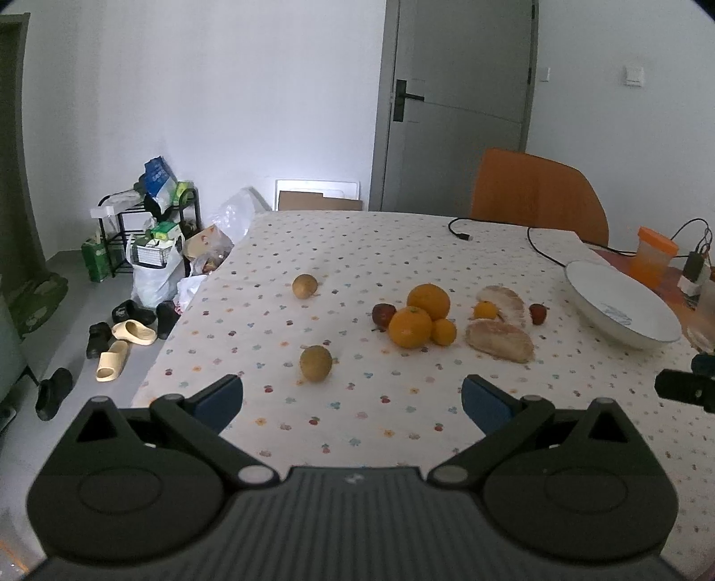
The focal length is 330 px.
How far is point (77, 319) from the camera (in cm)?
134.7
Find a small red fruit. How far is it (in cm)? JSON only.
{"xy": [537, 313], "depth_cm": 34.0}
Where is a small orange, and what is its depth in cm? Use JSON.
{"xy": [443, 332], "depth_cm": 30.0}
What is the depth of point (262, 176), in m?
1.718
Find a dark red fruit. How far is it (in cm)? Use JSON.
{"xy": [383, 315], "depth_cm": 31.5}
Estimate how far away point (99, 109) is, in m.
1.351
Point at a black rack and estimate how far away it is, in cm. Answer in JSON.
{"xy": [191, 201], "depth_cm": 168.7}
